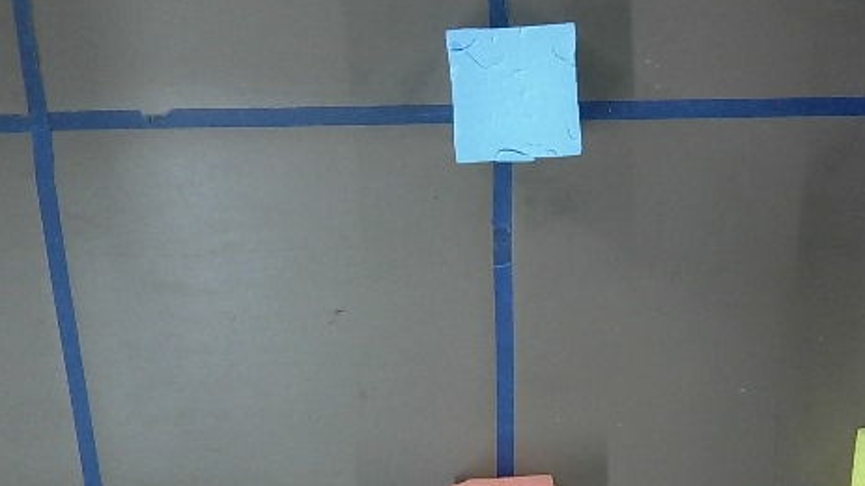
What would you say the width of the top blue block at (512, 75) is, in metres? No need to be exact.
0.06 metres wide.
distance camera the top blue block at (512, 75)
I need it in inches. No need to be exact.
Depth: 16 inches.
